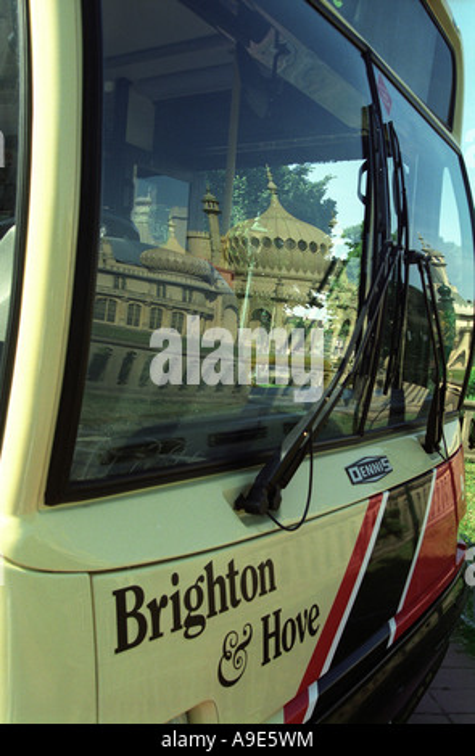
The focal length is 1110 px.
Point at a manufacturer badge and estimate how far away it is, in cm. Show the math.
Position in the image: (369, 470)
Opposite edges: (348, 475), (390, 464)
Apparent span = √((390 − 348)² + (475 − 464)²) = 43 px
Real span ≈ 15.0 cm
Distance = focal length × real span ÷ apparent span = 1110 × 15.0 ÷ 43 = 387.2 cm
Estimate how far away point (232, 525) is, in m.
3.055
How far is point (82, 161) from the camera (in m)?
2.633
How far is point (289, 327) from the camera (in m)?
3.682
